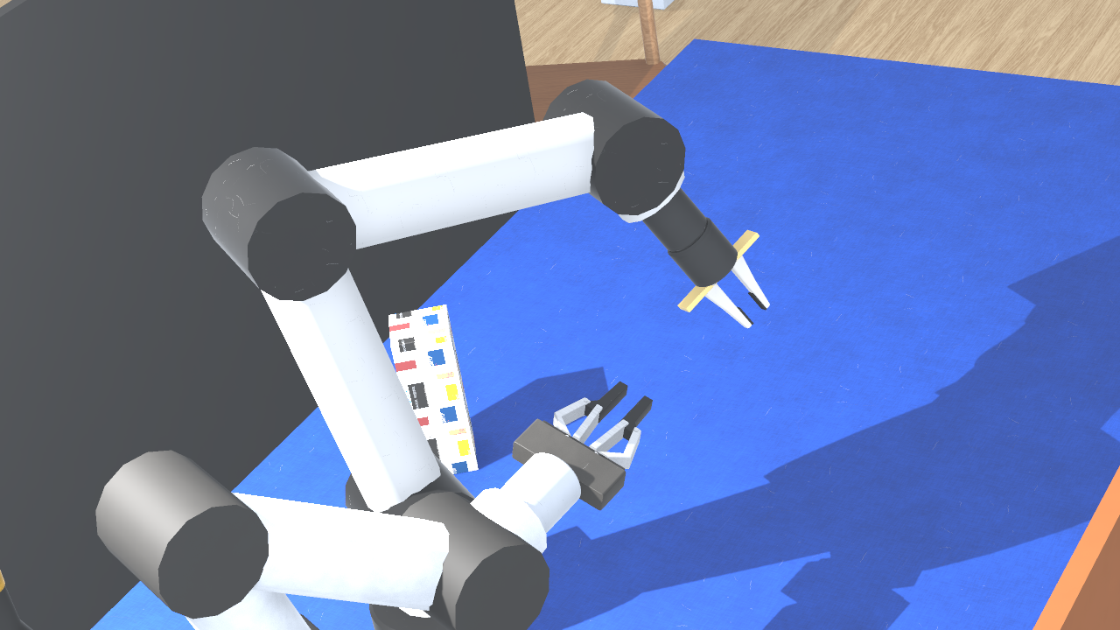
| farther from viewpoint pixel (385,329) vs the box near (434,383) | pixel (385,329) |
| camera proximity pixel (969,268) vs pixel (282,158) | pixel (282,158) |
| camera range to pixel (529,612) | 1.89 m |
